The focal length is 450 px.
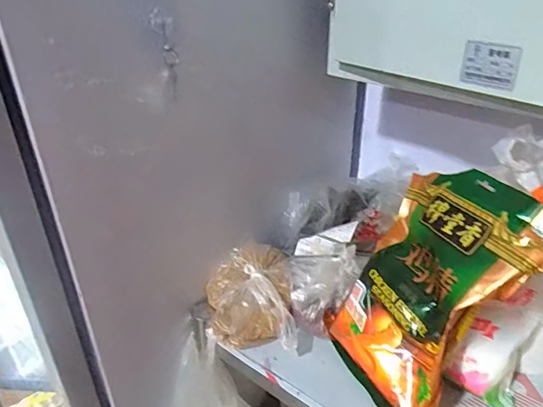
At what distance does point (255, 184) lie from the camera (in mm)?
717

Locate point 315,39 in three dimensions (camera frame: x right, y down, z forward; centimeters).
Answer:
(6.6, -22.9, 66.7)

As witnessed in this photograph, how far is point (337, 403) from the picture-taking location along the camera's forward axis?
488mm

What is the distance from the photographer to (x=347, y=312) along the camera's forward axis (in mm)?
522

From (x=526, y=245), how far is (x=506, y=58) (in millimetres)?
177

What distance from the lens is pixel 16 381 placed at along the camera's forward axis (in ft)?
4.627

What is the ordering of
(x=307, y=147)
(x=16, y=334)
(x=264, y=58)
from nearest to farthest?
(x=264, y=58) → (x=307, y=147) → (x=16, y=334)

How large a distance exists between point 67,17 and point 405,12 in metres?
0.363

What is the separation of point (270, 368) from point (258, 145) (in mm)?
327

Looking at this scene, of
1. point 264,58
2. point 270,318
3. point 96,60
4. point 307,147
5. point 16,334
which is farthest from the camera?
point 16,334

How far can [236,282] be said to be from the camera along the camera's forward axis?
2.029 feet

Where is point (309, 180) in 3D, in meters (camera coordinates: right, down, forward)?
(0.066, -0.036, 0.757)

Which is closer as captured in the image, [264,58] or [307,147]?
[264,58]

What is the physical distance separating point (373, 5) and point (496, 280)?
1.204 ft

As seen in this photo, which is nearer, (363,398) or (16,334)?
(363,398)

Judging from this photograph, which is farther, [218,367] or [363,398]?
[218,367]

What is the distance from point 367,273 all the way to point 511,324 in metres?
0.168

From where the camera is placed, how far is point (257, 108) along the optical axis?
2.195 feet

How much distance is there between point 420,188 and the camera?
52.2cm

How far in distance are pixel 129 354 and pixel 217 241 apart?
220 mm

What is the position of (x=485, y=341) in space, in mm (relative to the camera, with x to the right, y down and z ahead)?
(240, 153, 462)

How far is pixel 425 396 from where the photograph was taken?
42.0 centimetres

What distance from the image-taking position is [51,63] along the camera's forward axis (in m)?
0.431
